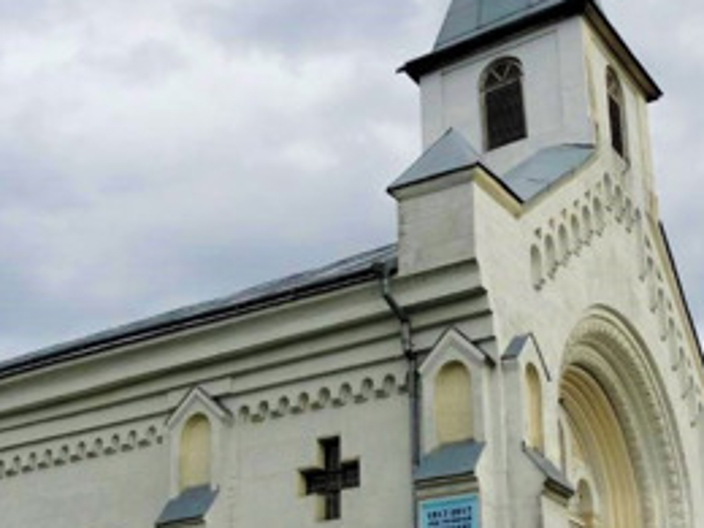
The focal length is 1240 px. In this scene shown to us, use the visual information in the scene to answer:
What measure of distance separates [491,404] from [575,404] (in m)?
5.74

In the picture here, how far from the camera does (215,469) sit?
55.1 ft

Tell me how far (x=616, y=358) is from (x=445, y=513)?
6.94 metres

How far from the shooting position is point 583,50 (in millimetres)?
21244

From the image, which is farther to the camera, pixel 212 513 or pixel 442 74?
pixel 442 74

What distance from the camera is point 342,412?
16.2 m

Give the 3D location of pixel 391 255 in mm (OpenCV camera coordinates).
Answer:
(544, -95, 17544)

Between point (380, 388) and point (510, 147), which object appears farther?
point (510, 147)

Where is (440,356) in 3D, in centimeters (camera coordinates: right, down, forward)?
(109, 115, 1537)

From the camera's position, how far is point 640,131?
23073 mm

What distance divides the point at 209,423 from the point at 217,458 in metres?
0.58

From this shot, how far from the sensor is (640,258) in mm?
21405

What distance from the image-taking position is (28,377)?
63.3 feet

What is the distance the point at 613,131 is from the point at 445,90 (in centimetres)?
300

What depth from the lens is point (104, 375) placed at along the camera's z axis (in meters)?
18.6

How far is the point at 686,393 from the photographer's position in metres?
22.0

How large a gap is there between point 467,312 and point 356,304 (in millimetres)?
1597

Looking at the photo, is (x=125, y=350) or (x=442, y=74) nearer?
(x=125, y=350)

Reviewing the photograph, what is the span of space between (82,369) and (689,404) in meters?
10.6

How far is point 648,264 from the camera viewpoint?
853 inches

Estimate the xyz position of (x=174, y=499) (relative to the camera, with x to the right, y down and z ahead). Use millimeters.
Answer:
(-2447, 3246, 16805)
